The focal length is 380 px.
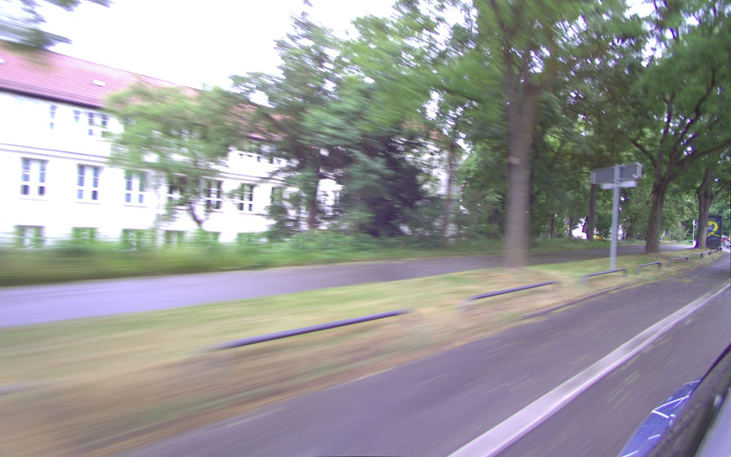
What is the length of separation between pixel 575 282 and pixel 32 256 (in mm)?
10407

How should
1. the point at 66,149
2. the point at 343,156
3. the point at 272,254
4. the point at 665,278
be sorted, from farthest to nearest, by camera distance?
the point at 66,149 > the point at 343,156 > the point at 665,278 > the point at 272,254

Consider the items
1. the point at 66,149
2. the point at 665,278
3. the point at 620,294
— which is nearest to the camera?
the point at 620,294

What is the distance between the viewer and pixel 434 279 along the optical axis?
7591 millimetres

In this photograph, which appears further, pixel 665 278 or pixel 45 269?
pixel 665 278

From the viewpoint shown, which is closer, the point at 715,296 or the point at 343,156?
the point at 715,296

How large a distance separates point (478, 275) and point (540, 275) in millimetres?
1243

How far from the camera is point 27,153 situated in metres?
23.6

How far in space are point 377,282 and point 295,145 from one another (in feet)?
37.0

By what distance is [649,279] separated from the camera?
9.97 m

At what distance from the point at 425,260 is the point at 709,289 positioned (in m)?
6.62

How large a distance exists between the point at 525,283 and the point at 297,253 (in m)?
5.46

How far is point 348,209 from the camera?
13619 mm

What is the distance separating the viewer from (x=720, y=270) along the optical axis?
41.8 feet

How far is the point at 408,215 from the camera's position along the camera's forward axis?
1460 centimetres

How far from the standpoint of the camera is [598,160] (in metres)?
21.3

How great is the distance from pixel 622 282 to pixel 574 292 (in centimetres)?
255

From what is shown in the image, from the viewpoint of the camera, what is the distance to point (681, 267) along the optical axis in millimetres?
12580

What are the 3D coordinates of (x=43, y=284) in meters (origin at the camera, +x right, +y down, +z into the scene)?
(-5.33, 0.98, 6.35)

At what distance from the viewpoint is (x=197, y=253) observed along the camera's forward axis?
8238 mm

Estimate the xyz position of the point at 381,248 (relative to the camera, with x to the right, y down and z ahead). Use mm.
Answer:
(687, 759, 12412)

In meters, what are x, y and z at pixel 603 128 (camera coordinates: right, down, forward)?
(13.58, -5.16, 21.12)
